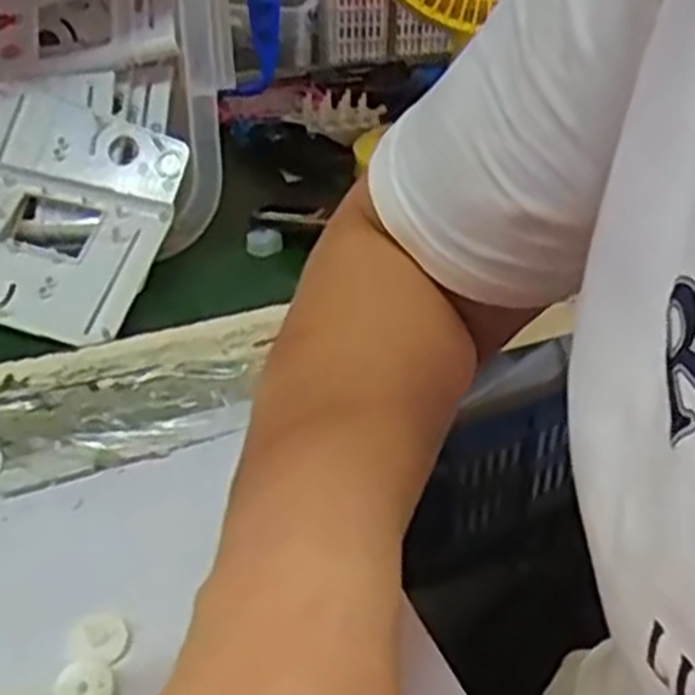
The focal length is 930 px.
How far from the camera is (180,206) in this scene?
64.1 cm

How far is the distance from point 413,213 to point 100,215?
0.352 m

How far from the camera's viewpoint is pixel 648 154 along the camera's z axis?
0.264m

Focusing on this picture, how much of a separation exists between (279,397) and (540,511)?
849mm

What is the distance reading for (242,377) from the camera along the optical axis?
0.529m

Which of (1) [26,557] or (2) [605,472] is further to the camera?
(1) [26,557]

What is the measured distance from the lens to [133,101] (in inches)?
26.56

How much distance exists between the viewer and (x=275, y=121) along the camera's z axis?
89.9 cm

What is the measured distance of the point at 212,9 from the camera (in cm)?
60.0

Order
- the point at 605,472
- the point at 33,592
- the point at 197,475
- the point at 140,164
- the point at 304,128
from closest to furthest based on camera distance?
1. the point at 605,472
2. the point at 33,592
3. the point at 197,475
4. the point at 140,164
5. the point at 304,128

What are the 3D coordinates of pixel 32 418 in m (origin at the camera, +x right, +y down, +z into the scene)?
(-0.166, 0.037, 0.499)

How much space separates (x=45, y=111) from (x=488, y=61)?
424 mm

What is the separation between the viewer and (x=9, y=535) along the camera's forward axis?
0.438 meters

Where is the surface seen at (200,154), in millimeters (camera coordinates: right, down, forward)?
(-100, -132, 634)

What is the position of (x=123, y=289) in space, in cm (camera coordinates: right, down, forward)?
(-14.2, -3.7, 59.1)

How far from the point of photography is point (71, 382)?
1.692 feet

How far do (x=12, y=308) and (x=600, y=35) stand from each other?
42.4cm

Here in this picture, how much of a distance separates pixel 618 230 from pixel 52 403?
1.108 ft

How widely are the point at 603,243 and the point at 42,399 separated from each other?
33.4cm

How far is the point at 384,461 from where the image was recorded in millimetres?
292

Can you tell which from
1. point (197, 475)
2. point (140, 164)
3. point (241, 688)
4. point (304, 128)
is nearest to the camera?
point (241, 688)

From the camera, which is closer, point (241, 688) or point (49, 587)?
point (241, 688)

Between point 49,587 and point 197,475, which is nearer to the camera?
point 49,587
